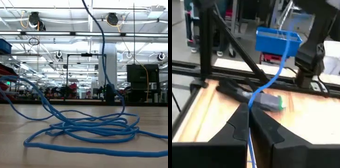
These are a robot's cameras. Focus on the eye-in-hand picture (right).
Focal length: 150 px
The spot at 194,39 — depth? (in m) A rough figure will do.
2.36 metres.
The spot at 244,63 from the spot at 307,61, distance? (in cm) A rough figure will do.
29 centimetres.
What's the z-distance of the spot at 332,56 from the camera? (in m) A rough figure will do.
1.57 metres.
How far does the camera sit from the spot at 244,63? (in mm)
694 millimetres.
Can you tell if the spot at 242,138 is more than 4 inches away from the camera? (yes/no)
No.
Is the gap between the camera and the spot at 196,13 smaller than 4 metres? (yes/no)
Yes.
